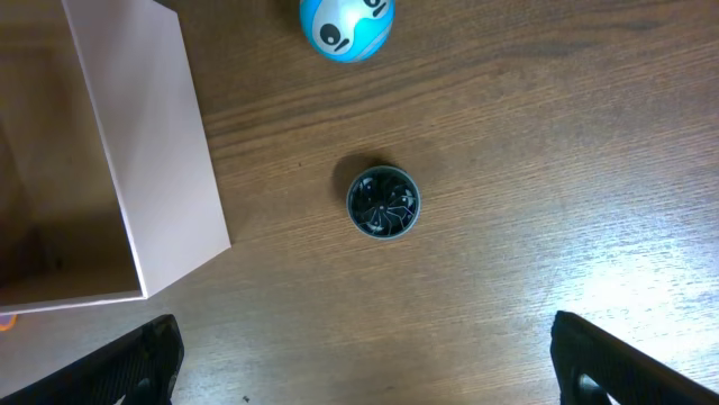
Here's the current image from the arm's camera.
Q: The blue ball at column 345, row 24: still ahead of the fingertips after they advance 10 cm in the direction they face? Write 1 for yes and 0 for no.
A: 1
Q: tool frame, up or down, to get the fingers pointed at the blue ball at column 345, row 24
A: up
